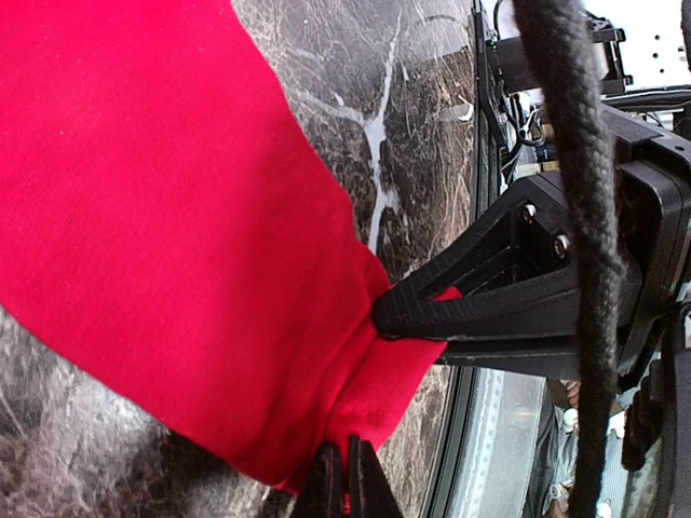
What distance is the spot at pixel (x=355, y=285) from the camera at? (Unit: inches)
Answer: 4.3
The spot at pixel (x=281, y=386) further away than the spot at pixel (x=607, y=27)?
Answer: no
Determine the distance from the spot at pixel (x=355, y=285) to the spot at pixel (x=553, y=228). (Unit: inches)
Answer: 2.6
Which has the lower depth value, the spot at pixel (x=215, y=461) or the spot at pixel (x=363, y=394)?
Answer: spot at pixel (x=215, y=461)
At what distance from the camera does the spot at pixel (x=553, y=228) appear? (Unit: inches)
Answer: 4.1
